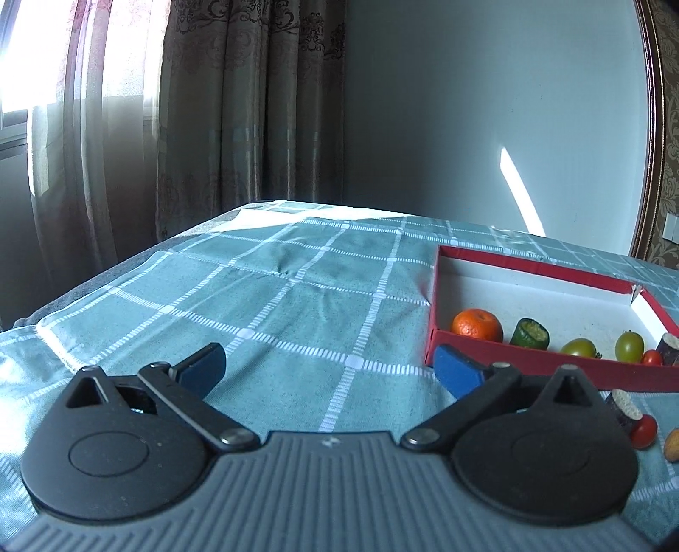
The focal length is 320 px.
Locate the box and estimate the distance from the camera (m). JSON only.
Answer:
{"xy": [531, 365], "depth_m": 0.188}

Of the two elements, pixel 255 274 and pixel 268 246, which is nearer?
pixel 255 274

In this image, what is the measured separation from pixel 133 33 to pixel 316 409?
0.900 m

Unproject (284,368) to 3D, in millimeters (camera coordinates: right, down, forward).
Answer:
(-32, 70, 216)

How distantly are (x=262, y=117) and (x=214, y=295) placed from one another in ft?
2.609

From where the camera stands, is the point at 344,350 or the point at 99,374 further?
the point at 344,350

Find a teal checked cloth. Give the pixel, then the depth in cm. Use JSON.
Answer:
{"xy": [276, 306], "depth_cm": 29.1}

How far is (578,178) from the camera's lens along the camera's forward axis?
32.48 inches

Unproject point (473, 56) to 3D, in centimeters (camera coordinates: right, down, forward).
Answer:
(53.3, -78.9, 89.0)

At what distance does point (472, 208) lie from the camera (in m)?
1.103

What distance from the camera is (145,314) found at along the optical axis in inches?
10.24

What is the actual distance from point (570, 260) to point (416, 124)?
860 mm

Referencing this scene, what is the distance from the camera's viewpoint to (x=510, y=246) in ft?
1.637

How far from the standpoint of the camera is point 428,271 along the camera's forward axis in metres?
0.377

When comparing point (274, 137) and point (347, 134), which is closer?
point (274, 137)

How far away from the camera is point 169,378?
0.083 meters

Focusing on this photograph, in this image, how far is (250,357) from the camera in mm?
221

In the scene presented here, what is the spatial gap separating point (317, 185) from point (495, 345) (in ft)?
3.703

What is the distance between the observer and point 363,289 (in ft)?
1.083
